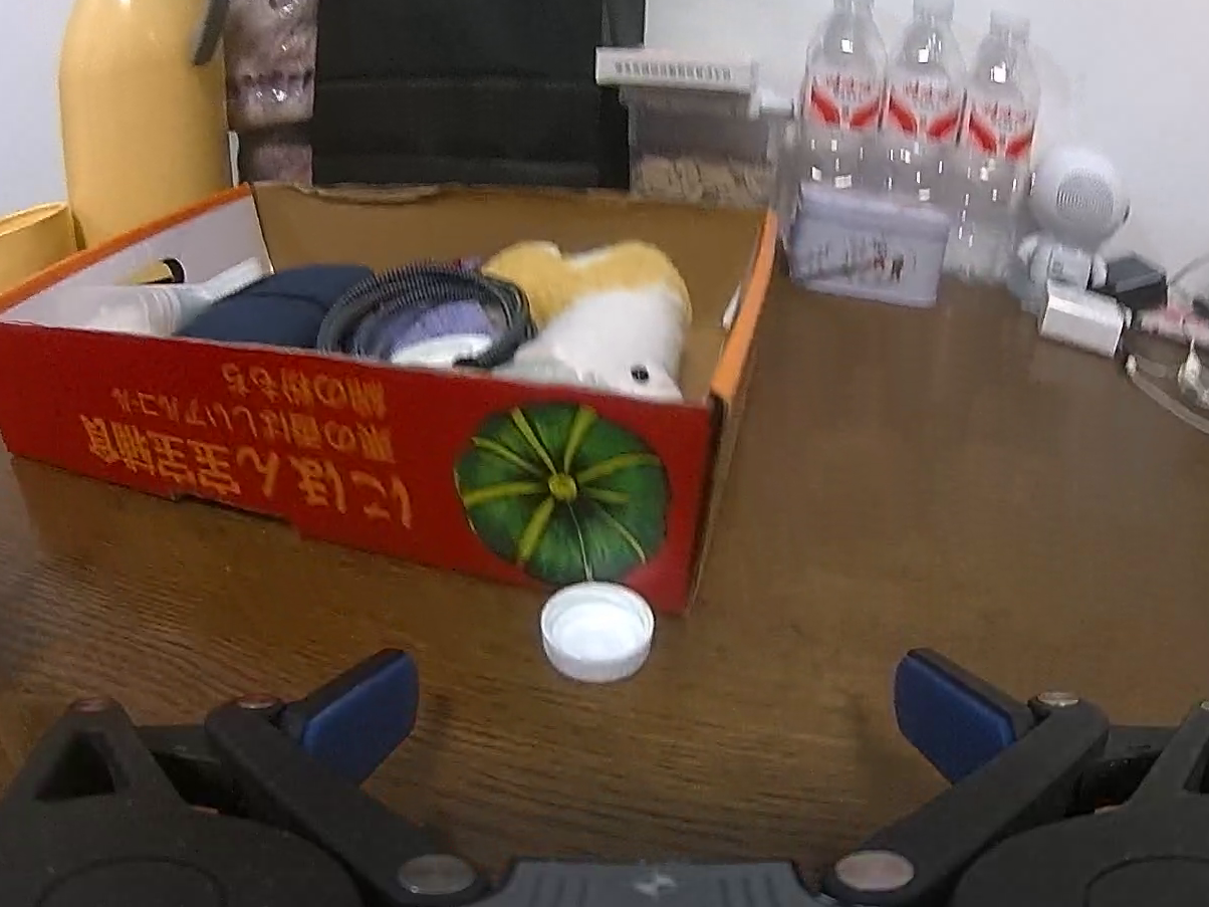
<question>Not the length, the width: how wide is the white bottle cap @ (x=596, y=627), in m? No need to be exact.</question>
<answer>Close to 0.03m.</answer>
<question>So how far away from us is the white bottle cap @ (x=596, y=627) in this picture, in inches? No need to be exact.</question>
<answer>The depth is 8in.</answer>
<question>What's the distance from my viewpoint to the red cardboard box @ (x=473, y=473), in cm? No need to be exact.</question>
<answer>20cm from the camera.</answer>
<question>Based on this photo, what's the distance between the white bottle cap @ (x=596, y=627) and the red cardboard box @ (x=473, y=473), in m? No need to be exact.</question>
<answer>About 0.05m, straight-line.</answer>
